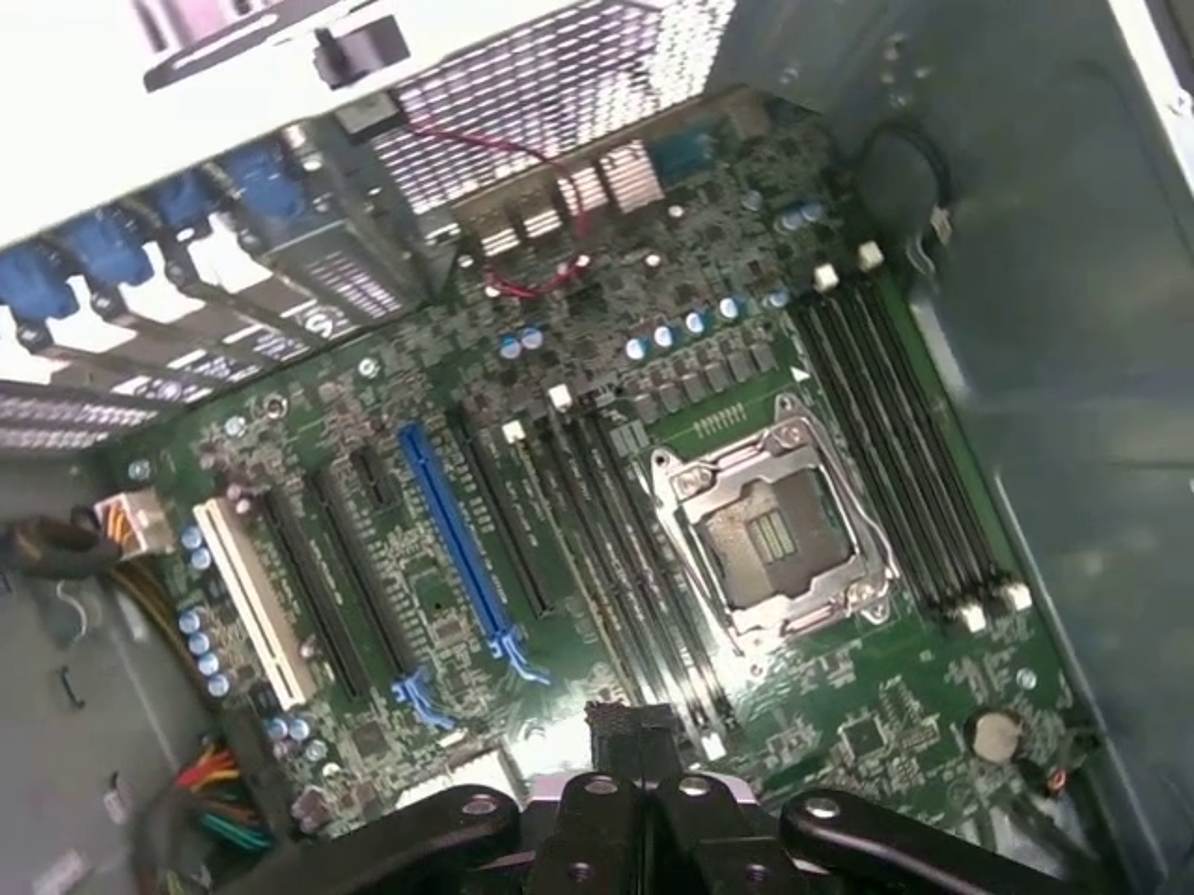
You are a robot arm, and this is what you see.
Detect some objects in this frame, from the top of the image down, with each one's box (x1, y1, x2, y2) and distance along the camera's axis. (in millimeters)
1. gray metal computer case: [0, 0, 1194, 889], 229 mm
2. green computer motherboard: [104, 110, 1076, 837], 295 mm
3. red wire: [409, 121, 588, 300], 295 mm
4. black PCIe slot: [856, 295, 1002, 580], 302 mm
5. black PCIe slot: [830, 296, 985, 595], 302 mm
6. black PCIe slot: [819, 298, 972, 602], 301 mm
7. black PCIe slot: [798, 310, 938, 606], 303 mm
8. silver CPU socket: [651, 393, 892, 636], 301 mm
9. black PCIe slot: [446, 408, 554, 619], 290 mm
10. black PCIe slot: [573, 416, 733, 720], 296 mm
11. blue PCIe slot: [397, 423, 548, 684], 284 mm
12. black PCIe slot: [560, 425, 709, 727], 296 mm
13. black PCIe slot: [528, 431, 672, 701], 297 mm
14. black RAM slot: [347, 444, 401, 511], 287 mm
15. black PCIe slot: [304, 468, 416, 681], 287 mm
16. black PCIe slot: [261, 490, 369, 699], 288 mm
17. white PCI slot: [194, 498, 317, 710], 281 mm
18. colorful wire bundle: [175, 746, 272, 852], 262 mm

